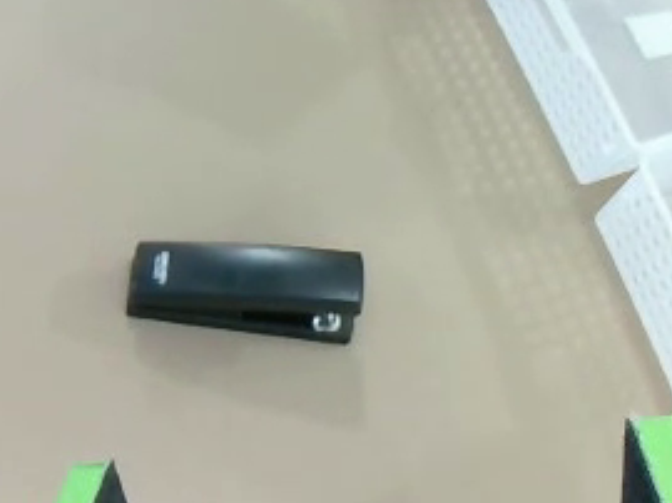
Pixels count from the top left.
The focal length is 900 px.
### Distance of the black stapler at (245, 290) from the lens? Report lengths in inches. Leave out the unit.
16.8

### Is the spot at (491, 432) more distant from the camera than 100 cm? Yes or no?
No

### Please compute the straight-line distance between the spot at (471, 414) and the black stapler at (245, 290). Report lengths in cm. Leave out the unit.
15.1

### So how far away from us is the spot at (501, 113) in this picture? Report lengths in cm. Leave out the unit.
56.8

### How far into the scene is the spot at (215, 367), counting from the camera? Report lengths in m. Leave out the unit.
0.460

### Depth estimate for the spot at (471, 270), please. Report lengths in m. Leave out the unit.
0.522

